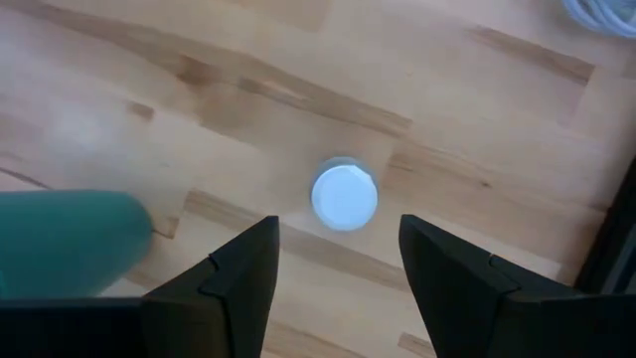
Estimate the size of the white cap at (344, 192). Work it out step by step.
Actual span ≈ 2.7 cm
Edge pixels: (344, 164), (344, 230)
Apparent span = 230 − 164 = 66 px
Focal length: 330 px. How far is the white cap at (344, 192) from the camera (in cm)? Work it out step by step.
Distance = focal length × actual span / apparent span = 330 × 2.7 / 66 = 13.5 cm
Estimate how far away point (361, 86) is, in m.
0.223
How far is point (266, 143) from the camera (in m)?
0.231
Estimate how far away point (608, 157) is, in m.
0.213
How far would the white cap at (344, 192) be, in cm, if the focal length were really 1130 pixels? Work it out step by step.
Distance = focal length × actual span / apparent span = 1130 × 2.7 / 66 = 46.2 cm
